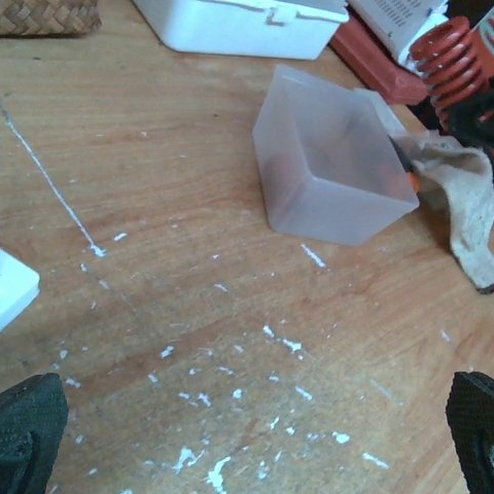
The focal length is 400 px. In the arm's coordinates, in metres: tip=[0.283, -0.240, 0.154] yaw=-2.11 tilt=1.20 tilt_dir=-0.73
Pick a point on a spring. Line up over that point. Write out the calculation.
Spring: pixel (446, 56)
Where the gripper would land: (136, 492)
Gap right in the picture ≈ 0.085 m
Gap up in the picture ≈ 0.171 m
Picture right, in the arm's axes = (cos(yaw), sin(yaw)) = (cos(-2.11), sin(-2.11)) = (-0.513, -0.858)
Picture up, in the arm's axes = (-sin(yaw), cos(yaw)) = (0.858, -0.513)
Move = gap right × picture right + gap up × picture up = 0.085 × (-0.513, -0.858) + 0.171 × (0.858, -0.513) = (0.103, -0.161) m
New position = tip + move = (0.283, -0.240) + (0.103, -0.161) = (0.386, -0.401) m
Length of the move = √(0.103² + (-0.161)²) = 0.191 m
Lined up before the move (within 0.02 m)? 0.191 ≥ 0.02, so no
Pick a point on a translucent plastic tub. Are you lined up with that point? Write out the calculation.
Translucent plastic tub: pixel (336, 185)
Where the gripper would land: (136, 492)
Gap right in the picture ≈ 0.089 m
Gap up in the picture ≈ 0.184 m
Picture right, in the arm's axes = (cos(yaw), sin(yaw)) = (cos(-2.11), sin(-2.11)) = (-0.513, -0.858)
Picture up, in the arm's axes = (-sin(yaw), cos(yaw)) = (0.858, -0.513)
Move = gap right × picture right + gap up × picture up = 0.089 × (-0.513, -0.858) + 0.184 × (0.858, -0.513) = (0.112, -0.171) m
New position = tip + move = (0.283, -0.240) + (0.112, -0.171) = (0.395, -0.411) m
Length of the move = √(0.112² + (-0.171)²) = 0.204 m
Lined up (within 0.02 m)? 0.204 ≥ 0.02, so no
